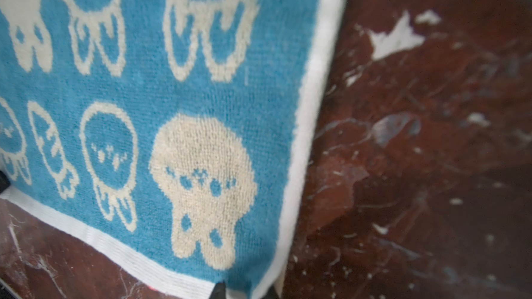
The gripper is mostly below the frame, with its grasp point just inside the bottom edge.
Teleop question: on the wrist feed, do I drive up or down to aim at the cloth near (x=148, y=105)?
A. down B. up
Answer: B
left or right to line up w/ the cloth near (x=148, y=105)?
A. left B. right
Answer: A
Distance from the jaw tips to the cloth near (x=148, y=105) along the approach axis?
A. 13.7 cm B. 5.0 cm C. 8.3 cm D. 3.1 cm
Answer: D
